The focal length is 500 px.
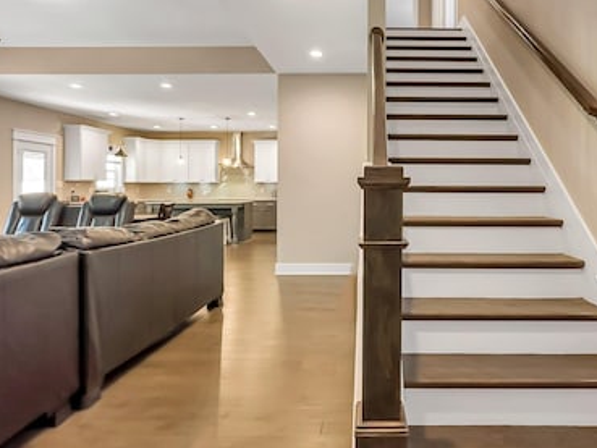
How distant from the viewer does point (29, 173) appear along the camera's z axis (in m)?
9.41

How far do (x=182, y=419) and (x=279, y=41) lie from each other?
148 inches

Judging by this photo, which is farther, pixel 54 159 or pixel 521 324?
pixel 54 159

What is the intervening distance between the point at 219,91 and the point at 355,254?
10.9ft

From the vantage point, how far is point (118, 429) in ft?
8.29

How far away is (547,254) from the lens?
2.37 meters

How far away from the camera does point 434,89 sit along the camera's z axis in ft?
12.6

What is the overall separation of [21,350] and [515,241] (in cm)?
230

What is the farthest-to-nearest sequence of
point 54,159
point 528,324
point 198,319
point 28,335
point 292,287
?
point 54,159 → point 292,287 → point 198,319 → point 28,335 → point 528,324

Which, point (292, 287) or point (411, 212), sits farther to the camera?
point (292, 287)

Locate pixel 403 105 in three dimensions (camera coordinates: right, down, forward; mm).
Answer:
(778, -868, 3583)

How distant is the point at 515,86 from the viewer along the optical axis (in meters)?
3.25

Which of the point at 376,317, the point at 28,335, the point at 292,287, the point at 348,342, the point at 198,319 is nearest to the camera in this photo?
the point at 376,317

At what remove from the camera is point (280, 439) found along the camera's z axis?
2.30 m

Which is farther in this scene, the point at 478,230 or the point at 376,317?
the point at 478,230

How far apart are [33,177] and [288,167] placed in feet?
17.6

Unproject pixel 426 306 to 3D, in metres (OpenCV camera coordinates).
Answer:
(0.57, 0.36, 2.18)

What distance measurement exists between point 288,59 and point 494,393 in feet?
15.6

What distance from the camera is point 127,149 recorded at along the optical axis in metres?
12.6

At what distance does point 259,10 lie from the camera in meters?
4.24

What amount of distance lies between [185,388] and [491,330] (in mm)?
1738

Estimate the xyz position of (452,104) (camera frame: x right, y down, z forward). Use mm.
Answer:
(1155, -897, 3604)

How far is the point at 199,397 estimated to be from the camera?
9.30 ft
